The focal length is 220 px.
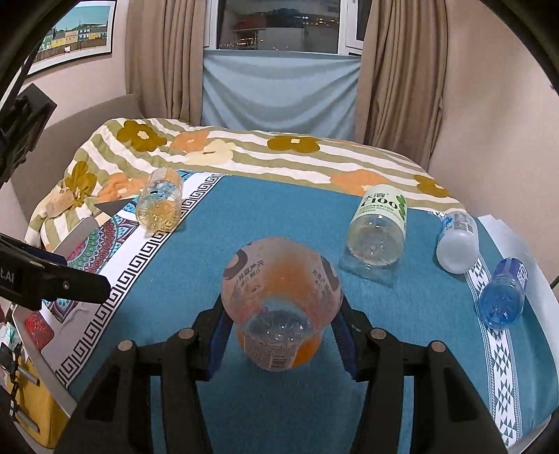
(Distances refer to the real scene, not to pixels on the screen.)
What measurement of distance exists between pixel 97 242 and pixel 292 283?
29.2 centimetres

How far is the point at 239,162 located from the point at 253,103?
775mm

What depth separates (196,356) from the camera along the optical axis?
0.219 feet

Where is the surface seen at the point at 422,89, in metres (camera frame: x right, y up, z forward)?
(0.909, 0.959, 0.898)

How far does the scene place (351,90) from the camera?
114.0cm

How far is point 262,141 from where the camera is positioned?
0.991 meters

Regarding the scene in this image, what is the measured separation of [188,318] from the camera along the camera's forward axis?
0.167 metres

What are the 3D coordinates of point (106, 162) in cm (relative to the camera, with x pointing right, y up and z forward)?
(-82.5, 36.3, 72.3)

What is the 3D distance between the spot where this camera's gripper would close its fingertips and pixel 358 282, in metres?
0.107

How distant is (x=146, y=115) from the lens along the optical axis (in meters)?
1.184

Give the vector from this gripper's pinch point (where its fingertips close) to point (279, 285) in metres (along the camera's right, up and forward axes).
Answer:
(-0.001, 0.017, -0.043)

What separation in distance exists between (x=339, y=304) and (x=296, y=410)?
3.79 inches

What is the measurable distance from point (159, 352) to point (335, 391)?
0.127 meters

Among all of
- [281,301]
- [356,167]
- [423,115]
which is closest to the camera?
[281,301]

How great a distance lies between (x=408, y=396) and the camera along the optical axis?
11.4 centimetres

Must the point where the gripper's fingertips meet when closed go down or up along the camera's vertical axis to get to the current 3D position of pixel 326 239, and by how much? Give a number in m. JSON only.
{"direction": "up", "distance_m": 0.036}

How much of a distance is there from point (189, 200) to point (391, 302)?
0.299 metres

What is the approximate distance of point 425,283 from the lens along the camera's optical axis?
201 millimetres

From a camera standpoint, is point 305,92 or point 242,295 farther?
point 305,92

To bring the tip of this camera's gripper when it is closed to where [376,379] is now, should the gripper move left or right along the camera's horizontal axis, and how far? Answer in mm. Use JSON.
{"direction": "right", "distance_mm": 28}

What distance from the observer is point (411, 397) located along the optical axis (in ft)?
0.371

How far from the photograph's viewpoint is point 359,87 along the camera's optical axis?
1.021m

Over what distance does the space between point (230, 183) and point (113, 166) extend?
83.2 centimetres

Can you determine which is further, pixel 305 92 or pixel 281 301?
pixel 305 92

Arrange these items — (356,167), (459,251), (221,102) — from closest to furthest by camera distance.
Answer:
(459,251) → (356,167) → (221,102)

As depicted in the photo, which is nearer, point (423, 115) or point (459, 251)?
point (459, 251)

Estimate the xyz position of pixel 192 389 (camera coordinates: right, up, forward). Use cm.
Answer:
(-2.6, -4.5, 4.8)
